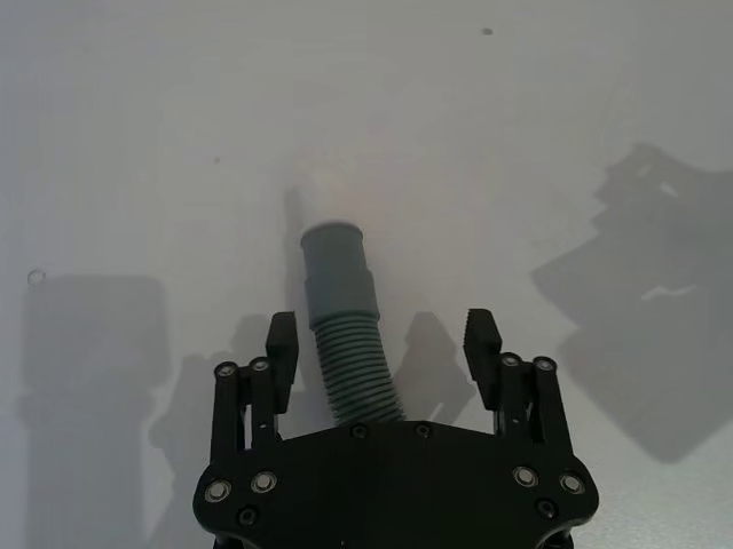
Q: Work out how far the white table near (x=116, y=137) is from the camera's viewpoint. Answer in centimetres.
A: 20.7 cm
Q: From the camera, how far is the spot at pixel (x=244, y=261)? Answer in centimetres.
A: 19.0 cm
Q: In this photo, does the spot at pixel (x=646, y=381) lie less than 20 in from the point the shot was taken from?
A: yes
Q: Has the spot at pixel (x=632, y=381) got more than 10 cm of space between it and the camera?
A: yes
